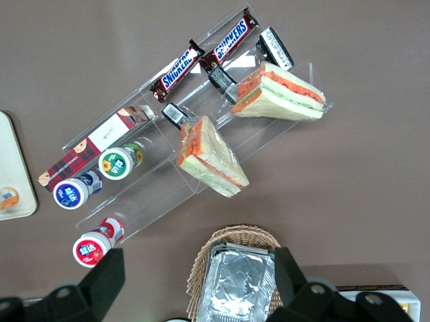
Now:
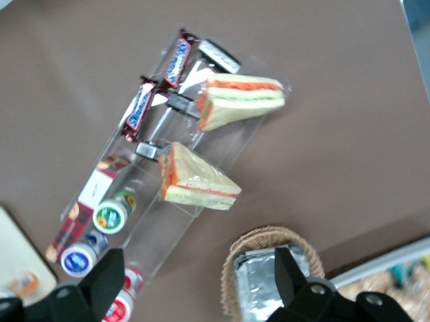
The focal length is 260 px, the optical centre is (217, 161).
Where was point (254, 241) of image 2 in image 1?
[236, 236]
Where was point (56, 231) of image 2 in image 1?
[56, 159]
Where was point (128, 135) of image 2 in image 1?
[156, 93]
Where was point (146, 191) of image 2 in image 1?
[155, 152]
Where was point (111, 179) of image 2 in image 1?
[128, 128]
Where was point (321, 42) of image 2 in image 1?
[372, 73]
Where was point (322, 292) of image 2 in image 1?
on the gripper
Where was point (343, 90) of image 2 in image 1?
[374, 126]
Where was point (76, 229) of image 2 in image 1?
[76, 164]
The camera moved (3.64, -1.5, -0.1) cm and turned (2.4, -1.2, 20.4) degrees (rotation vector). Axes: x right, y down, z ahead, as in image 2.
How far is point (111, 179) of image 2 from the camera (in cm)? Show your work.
In image 1: (128, 128)
Lens distortion: small
Corrected for the turn = (128, 128) rotated by (-2.4, 1.2, -20.4) degrees = (130, 171)
Disparity in x = 130 - 111 = 19 px
Pixels from centre = 130 - 217 = -87 px
Depth = (focal length * move right - pixels from centre * move ahead) / disparity = (260 * 3.64 - (-87) * (-0.1)) / 19 = (946.4 - 8.7) / 19 = 937.7 / 19 = 49.4 cm
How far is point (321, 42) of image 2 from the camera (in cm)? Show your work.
In image 1: (372, 73)
Lens distortion: small
Corrected for the turn = (372, 73) rotated by (-2.4, 1.2, -20.4) degrees = (338, 35)
Disparity in x = 338 - 321 = 17 px
Pixels from centre = 338 - 217 = 121 px
Depth = (focal length * move right - pixels from centre * move ahead) / disparity = (260 * 3.64 - 121 * (-0.1)) / 17 = (946.4 - (-12.1)) / 17 = 958.5 / 17 = 56.4 cm
